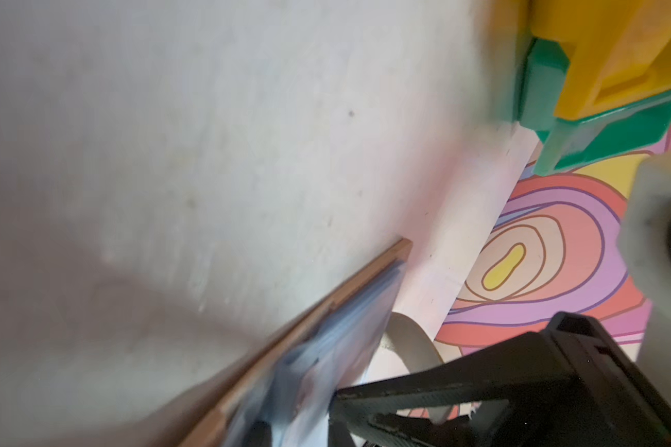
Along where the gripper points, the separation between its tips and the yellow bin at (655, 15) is 4 cm.
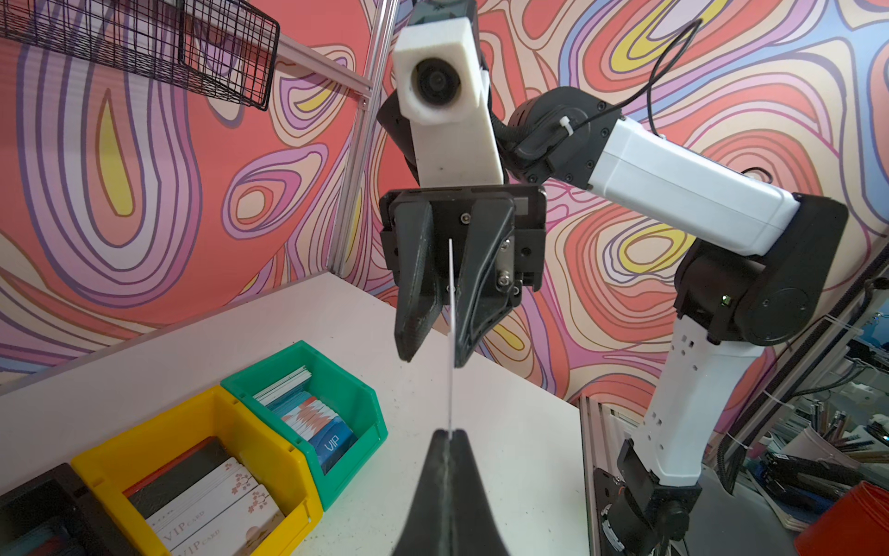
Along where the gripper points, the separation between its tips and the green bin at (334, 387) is 27 cm.
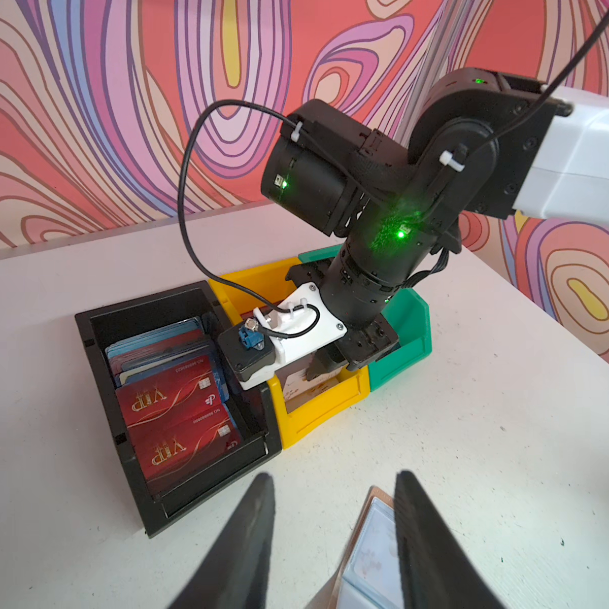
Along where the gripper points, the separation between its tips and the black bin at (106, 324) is 22 cm.
